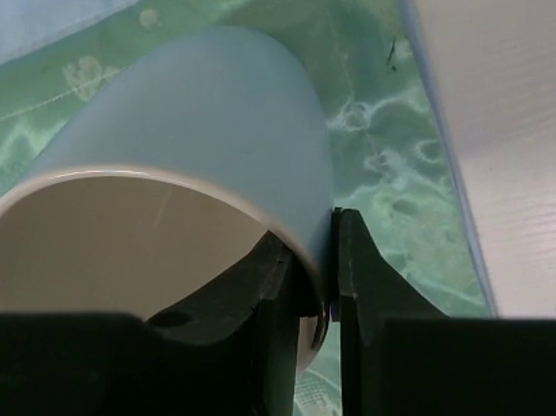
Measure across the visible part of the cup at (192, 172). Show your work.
True span ≈ 7.3 cm
Opposite edges: (29, 172), (331, 172)
Span in the image = 331 - 29 = 302 px
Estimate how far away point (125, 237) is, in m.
0.152
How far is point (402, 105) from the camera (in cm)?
22.2
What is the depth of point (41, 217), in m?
0.132
